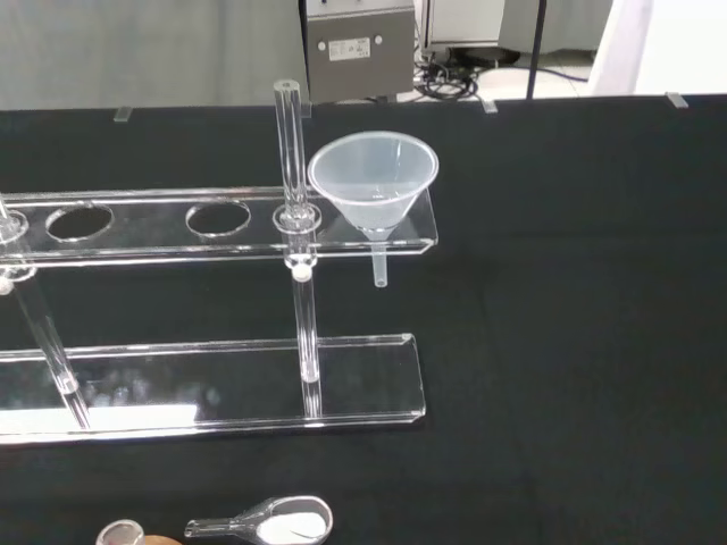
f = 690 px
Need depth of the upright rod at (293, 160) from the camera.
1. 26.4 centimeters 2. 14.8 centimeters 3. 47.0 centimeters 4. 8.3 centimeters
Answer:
3.
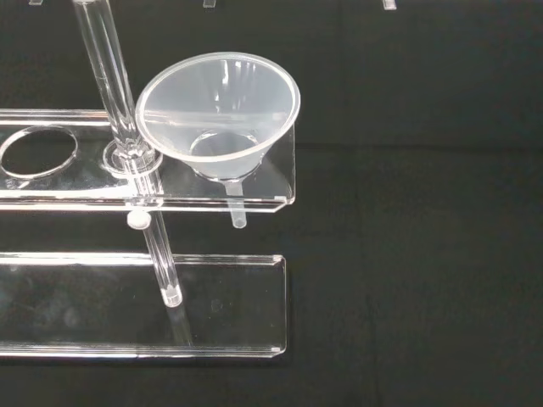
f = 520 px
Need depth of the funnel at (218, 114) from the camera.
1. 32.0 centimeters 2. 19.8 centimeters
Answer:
1.
